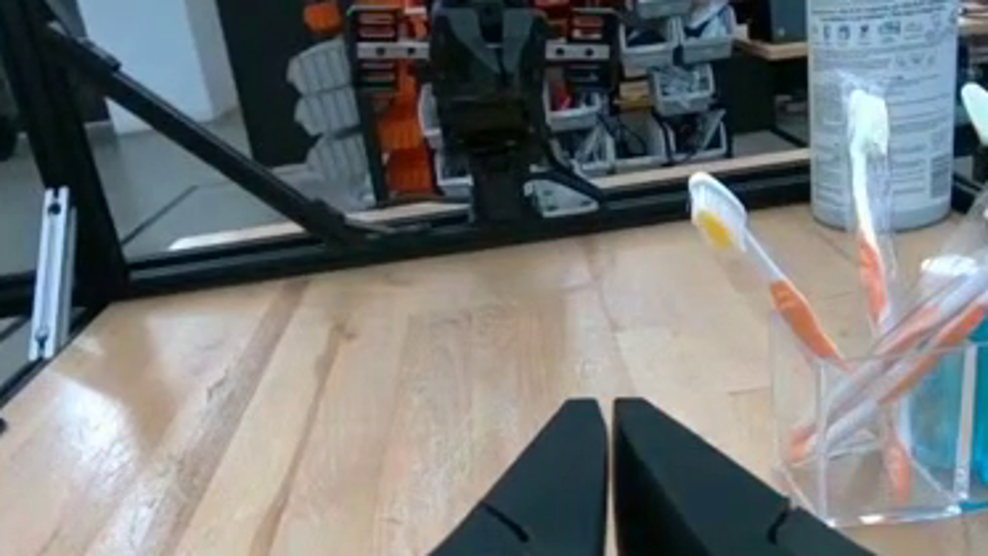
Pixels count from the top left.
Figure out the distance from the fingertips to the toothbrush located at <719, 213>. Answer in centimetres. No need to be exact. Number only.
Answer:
20
